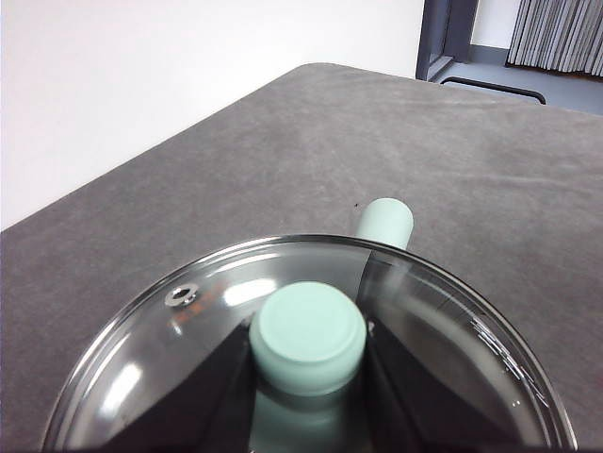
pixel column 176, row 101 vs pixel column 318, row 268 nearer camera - Pixel column 318, row 268.
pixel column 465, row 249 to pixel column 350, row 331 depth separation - 29.7 centimeters.
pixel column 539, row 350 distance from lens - 32.0 centimeters.
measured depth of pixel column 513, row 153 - 54.1 centimeters.
